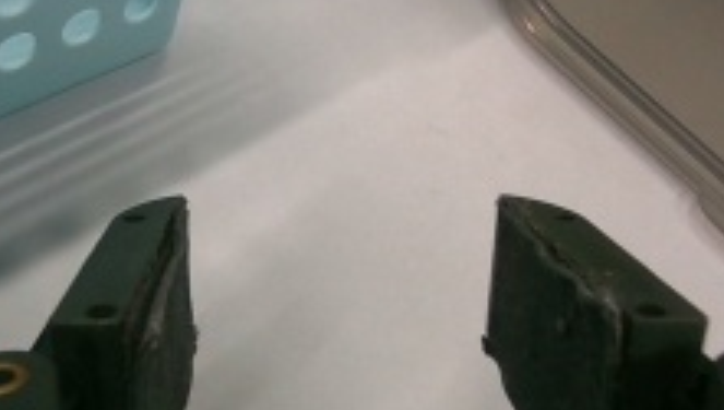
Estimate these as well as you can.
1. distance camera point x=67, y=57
14.5 cm
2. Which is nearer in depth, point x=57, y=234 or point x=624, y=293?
point x=624, y=293
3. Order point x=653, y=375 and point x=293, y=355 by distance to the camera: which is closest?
point x=653, y=375
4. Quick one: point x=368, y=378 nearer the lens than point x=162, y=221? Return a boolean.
false
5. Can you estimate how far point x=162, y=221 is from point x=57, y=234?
5.9 cm
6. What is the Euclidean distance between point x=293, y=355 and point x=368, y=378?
1.6 cm
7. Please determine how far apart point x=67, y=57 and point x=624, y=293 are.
12.0 cm
